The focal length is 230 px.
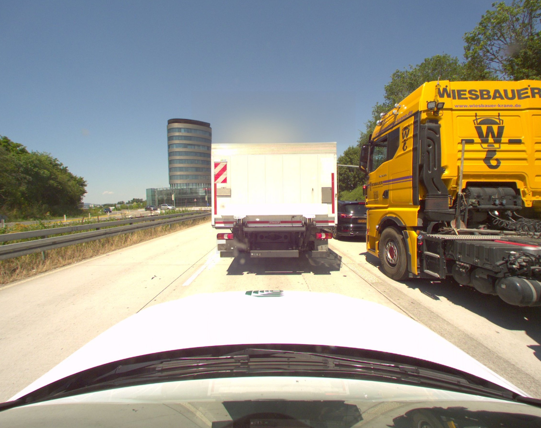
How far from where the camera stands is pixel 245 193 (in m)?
4.93

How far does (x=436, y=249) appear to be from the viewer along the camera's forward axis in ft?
12.0

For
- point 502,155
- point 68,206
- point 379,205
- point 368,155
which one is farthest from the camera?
point 68,206

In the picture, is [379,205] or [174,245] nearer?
[379,205]

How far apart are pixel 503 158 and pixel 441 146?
3.37 ft

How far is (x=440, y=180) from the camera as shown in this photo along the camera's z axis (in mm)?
4234

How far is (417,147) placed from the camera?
4012mm

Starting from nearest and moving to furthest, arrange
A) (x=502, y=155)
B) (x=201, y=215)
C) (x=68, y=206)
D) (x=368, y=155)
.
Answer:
(x=502, y=155) → (x=368, y=155) → (x=201, y=215) → (x=68, y=206)

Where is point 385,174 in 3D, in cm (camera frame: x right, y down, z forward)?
(241, -84, 499)

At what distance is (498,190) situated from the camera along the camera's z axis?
4069 mm

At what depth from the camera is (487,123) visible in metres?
4.09

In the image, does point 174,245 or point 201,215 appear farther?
point 201,215

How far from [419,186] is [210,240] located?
25.6 feet

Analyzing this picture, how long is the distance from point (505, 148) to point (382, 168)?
1.87 metres

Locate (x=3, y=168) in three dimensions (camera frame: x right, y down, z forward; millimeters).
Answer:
(-27255, -4575, 22335)

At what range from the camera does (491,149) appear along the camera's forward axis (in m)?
4.08

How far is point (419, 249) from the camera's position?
414 cm

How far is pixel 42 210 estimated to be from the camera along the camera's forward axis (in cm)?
2813

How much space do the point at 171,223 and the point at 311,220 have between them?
1095 cm

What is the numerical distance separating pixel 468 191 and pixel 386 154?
1.63 metres

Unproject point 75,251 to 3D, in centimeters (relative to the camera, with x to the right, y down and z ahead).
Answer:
(-585, 111, 679)

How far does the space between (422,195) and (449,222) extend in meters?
0.58

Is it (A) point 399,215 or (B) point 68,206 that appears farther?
(B) point 68,206
